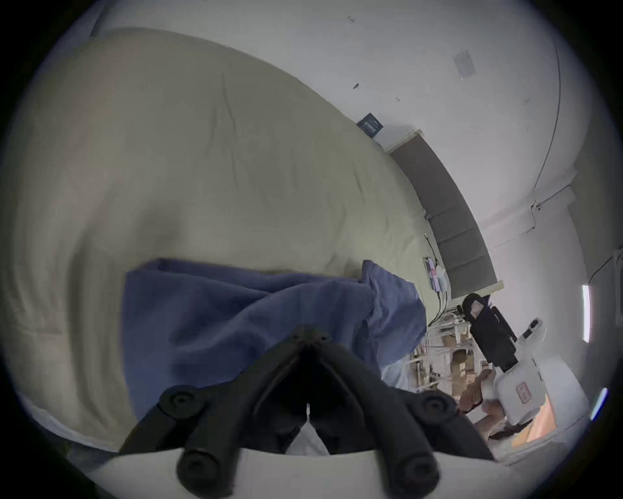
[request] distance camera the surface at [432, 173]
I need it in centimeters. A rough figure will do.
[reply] 96 cm
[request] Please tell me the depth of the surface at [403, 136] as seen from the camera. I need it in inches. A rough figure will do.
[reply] 44 in
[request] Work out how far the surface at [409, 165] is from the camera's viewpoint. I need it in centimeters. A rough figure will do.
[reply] 107 cm
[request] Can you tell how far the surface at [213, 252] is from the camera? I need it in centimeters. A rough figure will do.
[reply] 15 cm
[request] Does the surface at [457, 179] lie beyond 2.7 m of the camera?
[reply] no
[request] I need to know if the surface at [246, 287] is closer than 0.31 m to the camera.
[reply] yes
